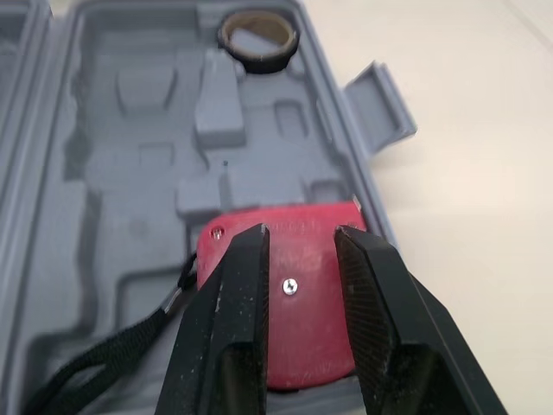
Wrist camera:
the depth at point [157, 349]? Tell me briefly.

Somewhere near 10.1 cm.

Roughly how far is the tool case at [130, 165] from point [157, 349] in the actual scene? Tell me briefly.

Somewhere around 7.2 cm.

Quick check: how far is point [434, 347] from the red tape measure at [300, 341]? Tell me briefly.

Somewhere around 4.5 cm.

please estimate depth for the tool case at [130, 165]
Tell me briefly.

Depth: 13.4 cm.

